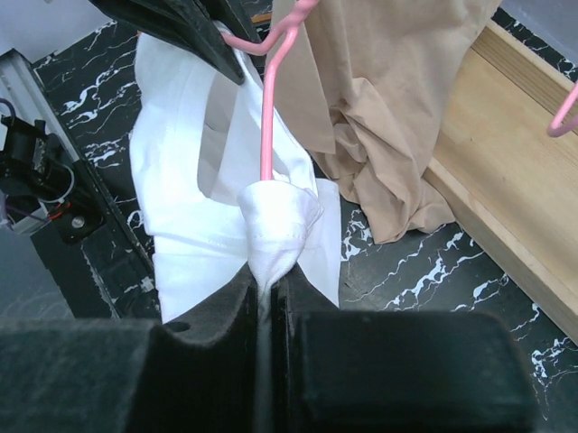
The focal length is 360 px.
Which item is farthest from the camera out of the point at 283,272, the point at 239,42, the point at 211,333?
the point at 239,42

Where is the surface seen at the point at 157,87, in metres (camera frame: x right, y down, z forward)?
(-0.079, -0.079, 0.212)

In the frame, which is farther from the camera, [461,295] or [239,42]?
[461,295]

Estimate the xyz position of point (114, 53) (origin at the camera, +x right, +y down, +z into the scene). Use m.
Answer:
(-0.317, -0.301, 0.636)

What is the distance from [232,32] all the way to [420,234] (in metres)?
0.406

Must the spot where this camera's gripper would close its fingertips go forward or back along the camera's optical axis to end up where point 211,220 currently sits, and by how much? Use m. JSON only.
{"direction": "forward", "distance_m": 0.030}

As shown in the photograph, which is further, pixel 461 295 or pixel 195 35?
pixel 461 295

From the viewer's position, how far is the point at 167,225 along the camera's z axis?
0.183 meters

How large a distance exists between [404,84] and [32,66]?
67.0 cm

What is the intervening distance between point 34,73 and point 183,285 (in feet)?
2.283

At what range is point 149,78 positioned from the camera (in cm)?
22.2

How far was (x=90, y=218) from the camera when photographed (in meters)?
0.538

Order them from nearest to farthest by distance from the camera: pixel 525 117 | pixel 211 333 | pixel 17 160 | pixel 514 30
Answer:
pixel 211 333
pixel 17 160
pixel 525 117
pixel 514 30

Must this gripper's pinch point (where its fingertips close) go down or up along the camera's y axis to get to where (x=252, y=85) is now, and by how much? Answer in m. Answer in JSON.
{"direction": "up", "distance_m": 0.084}

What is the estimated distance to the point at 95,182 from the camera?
559 millimetres

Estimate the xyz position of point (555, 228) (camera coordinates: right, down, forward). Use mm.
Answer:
(359, 12, 473)

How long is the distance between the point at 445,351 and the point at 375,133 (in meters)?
0.428

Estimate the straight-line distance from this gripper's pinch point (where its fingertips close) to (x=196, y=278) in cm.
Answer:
4.6

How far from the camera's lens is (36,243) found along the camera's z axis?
54.1 cm

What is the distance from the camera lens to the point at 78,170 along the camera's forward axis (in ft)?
1.849

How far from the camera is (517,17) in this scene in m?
0.583

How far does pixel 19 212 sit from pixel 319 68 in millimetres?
515

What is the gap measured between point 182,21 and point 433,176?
0.395m

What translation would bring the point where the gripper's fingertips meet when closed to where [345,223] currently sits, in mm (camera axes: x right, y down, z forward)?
(87, -12, 357)

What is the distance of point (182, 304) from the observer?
0.172 meters

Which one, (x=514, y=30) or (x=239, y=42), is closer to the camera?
(x=239, y=42)

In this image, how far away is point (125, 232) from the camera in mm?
536
